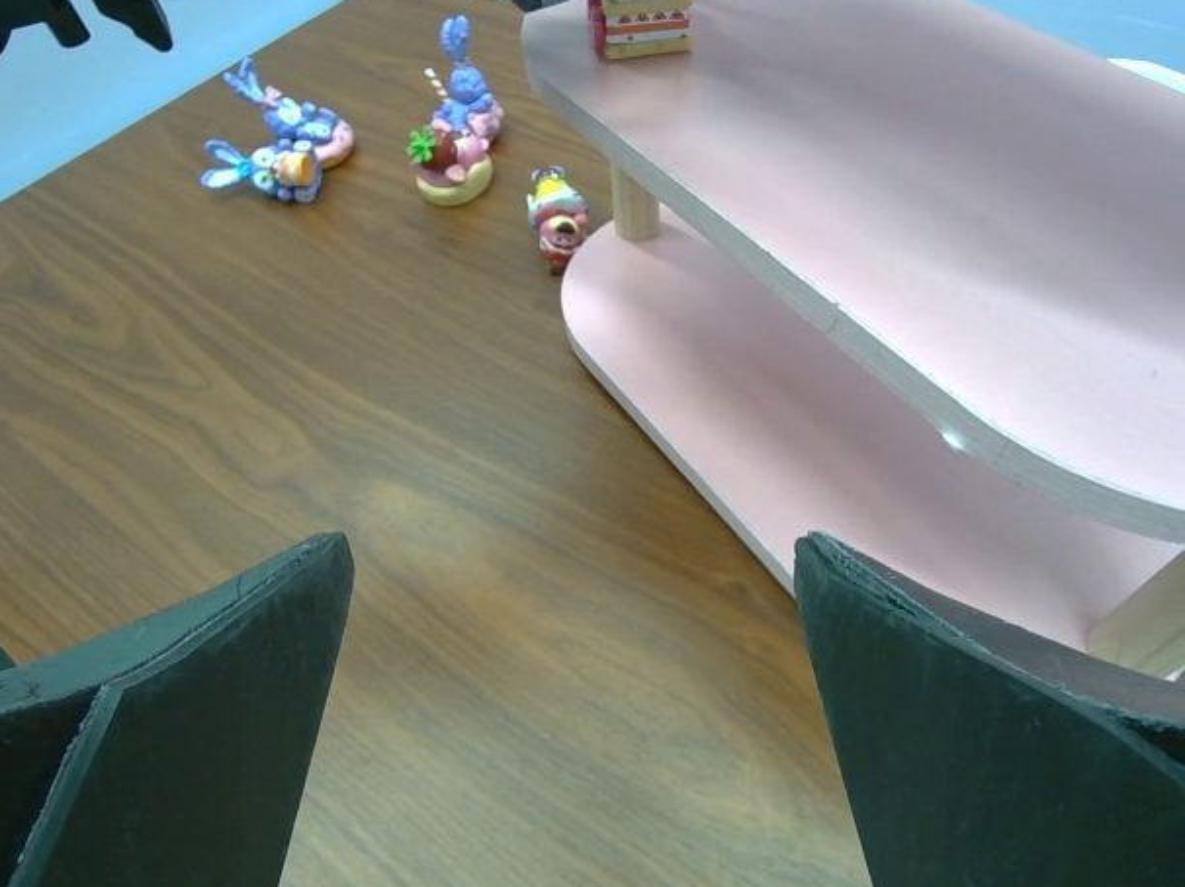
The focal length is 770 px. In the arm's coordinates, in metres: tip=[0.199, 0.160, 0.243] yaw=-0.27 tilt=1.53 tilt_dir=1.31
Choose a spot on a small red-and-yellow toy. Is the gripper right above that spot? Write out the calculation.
Small red-and-yellow toy: pixel (556, 213)
Where the gripper would land: (622, 819)
Error right in the image ≈ -0.031 m
Error up in the image ≈ 0.377 m
Image right, in the arm's axes = (cos(yaw), sin(yaw)) = (cos(-0.27), sin(-0.27)) = (0.964, -0.267)
Image up, in the arm's axes = (-sin(yaw), cos(yaw)) = (0.267, 0.964)
Move = error right × image right + error up × image up = -0.031 × (0.964, -0.267) + 0.377 × (0.267, 0.964) = (0.071, 0.372) m
Target = tip + move = (0.199, 0.160) + (0.071, 0.372) = (0.270, 0.532) m
Distance to move = √(0.071² + 0.372²) = 0.379 m
Lined up (within 0.02 m)? 0.379 ≥ 0.02, so no
